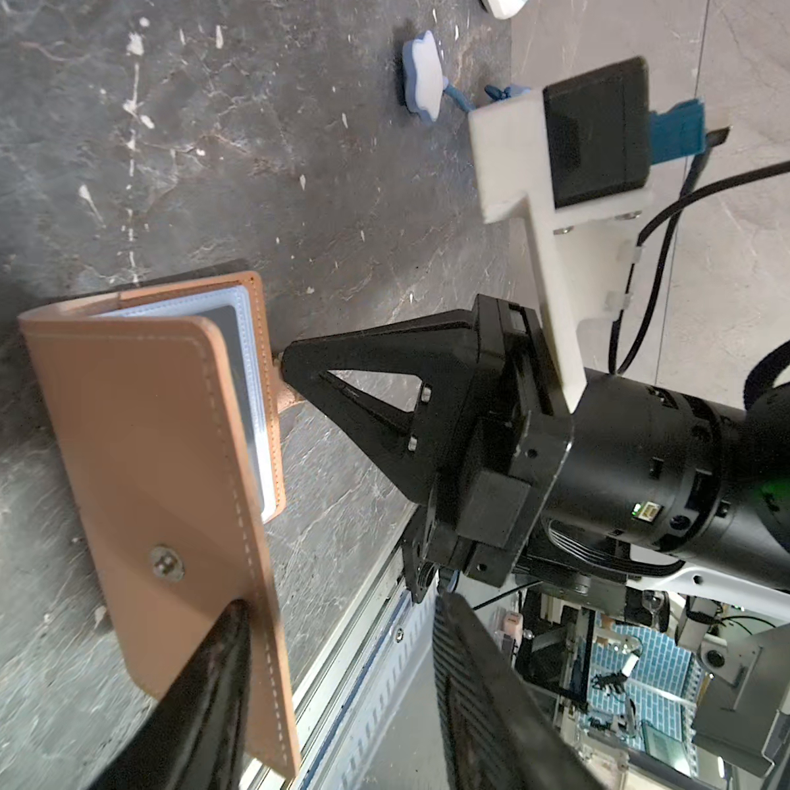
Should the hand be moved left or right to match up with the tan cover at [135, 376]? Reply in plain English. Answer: To bring the tool in line with the tan cover at [135, 376], nudge it left.
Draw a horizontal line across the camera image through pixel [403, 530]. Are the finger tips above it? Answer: No.
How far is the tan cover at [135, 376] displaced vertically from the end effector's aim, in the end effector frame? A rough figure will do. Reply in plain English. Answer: Relative to where the jaws point in the wrist view, the tan cover at [135, 376] is 4 centimeters up.
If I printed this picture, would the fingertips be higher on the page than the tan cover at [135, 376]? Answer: No.
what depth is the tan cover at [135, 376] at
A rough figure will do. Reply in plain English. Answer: The camera sees the tan cover at [135, 376] at a depth of 10 centimeters.
